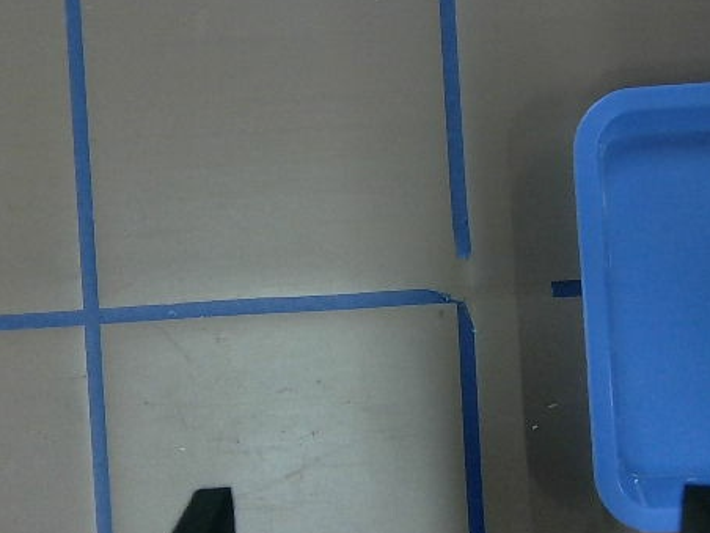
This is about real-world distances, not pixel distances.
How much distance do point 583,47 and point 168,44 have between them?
26.7cm

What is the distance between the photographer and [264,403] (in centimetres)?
48.0

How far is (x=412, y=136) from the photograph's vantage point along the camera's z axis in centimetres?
46.3

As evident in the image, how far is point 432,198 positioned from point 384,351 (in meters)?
0.10

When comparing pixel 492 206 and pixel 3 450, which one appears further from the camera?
pixel 3 450

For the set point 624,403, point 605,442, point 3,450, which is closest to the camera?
point 605,442

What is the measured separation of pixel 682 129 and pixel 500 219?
5.03 inches

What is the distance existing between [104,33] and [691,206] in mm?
393

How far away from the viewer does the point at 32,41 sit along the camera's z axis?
482mm

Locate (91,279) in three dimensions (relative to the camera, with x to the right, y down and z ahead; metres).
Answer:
(-0.170, 0.008, 0.486)

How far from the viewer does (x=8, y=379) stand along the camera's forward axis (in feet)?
1.62

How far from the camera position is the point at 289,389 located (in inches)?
18.81

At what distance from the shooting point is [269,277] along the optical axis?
476mm

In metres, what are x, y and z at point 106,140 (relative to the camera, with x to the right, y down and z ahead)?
(-0.161, -0.082, 0.481)

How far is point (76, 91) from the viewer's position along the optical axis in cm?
48.1

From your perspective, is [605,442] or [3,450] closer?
[605,442]

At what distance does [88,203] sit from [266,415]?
17.9 cm

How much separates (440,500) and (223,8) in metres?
0.35

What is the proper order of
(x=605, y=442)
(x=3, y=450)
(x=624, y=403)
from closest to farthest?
(x=605, y=442) → (x=624, y=403) → (x=3, y=450)

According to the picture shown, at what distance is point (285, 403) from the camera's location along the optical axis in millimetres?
478

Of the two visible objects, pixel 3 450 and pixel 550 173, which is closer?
pixel 550 173

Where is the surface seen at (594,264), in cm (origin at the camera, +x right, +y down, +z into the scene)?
(14.2, -0.1, 42.5)

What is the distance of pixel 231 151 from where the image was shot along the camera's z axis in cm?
47.4
